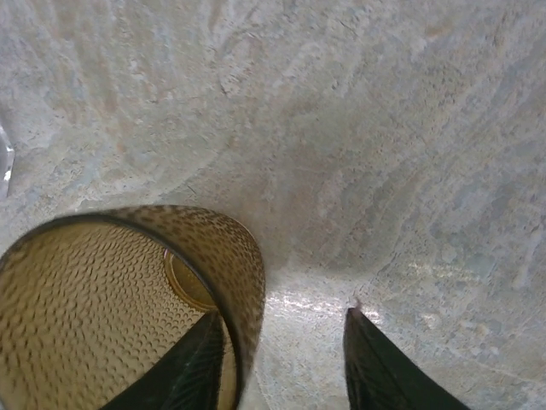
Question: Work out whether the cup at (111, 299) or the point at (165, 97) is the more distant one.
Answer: point at (165, 97)

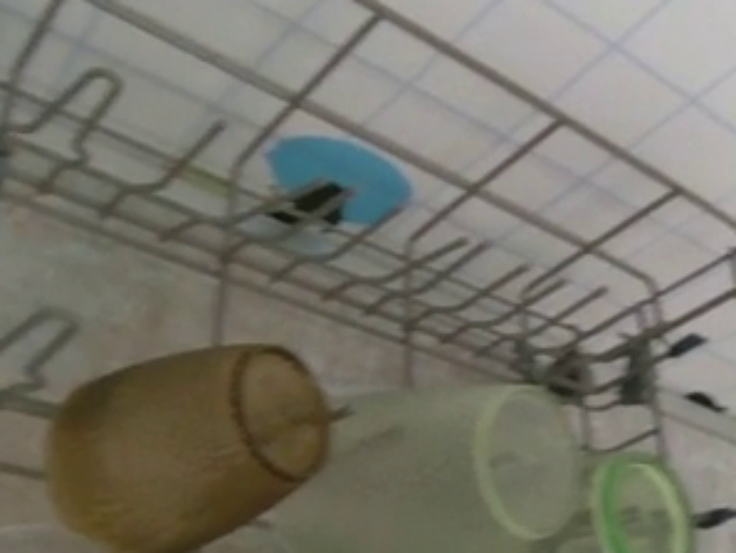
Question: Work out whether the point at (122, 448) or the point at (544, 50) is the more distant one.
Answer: point at (544, 50)

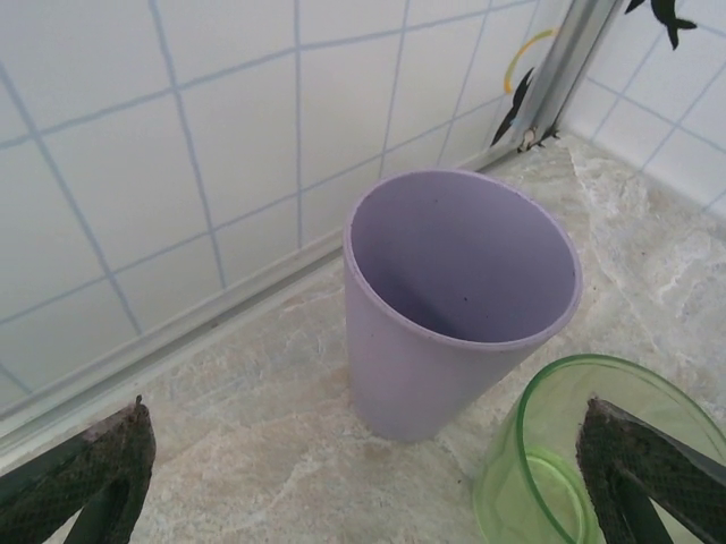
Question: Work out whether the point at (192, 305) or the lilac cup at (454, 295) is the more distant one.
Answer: point at (192, 305)

